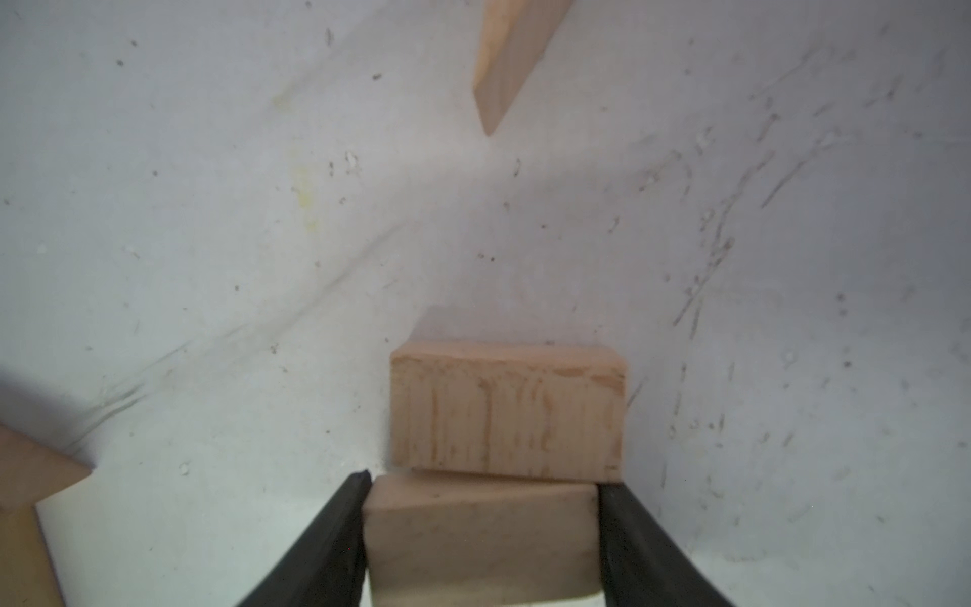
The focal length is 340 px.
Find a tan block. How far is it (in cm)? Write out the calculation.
Pixel: (481, 535)
Endpoints: (364, 539), (599, 539)
Size in pixels = 599 − 364 = 235 px
True size ≈ 5.7 cm
Distance = focal length × true size ÷ size in pixels = 340 × 5.7 ÷ 235 = 8.2 cm
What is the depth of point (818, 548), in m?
0.097
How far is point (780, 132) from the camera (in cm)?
8.9
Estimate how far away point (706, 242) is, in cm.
9.3
